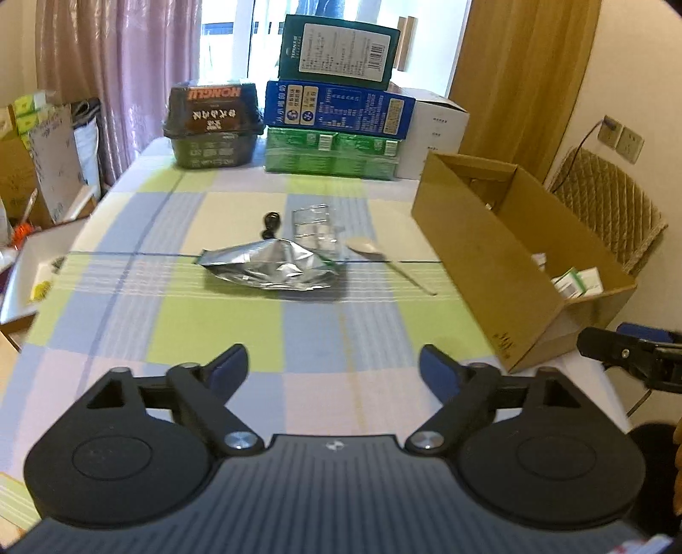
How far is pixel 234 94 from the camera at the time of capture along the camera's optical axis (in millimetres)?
495

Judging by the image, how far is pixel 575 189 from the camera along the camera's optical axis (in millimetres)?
750

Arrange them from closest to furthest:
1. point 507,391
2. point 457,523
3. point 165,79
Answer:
1. point 457,523
2. point 507,391
3. point 165,79

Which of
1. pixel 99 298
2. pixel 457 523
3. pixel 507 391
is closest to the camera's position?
pixel 457 523

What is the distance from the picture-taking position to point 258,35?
1.331 metres

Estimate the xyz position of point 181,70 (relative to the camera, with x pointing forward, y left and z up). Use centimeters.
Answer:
(117.0, 73.4, 96.3)

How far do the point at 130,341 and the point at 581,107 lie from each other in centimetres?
128.1

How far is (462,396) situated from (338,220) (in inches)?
17.72

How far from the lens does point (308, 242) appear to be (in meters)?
0.448

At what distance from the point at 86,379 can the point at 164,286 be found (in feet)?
0.511

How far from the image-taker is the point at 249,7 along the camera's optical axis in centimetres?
114.7

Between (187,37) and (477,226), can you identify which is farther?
(187,37)

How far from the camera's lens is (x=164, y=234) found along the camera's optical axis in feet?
1.407

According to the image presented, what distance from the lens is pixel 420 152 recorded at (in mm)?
623

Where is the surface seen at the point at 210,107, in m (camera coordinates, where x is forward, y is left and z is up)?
(0.492, 0.226, 0.299)

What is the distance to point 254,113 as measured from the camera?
54.1 cm

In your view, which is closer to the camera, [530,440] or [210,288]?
[530,440]

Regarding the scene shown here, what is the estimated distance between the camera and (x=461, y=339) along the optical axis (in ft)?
1.200

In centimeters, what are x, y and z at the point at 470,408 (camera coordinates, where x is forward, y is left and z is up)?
(7.1, -3.5, -3.5)

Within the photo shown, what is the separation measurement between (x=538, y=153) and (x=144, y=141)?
1.766 m

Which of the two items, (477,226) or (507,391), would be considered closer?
(507,391)

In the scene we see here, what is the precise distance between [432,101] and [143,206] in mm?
581

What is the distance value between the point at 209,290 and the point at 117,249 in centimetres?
17.7
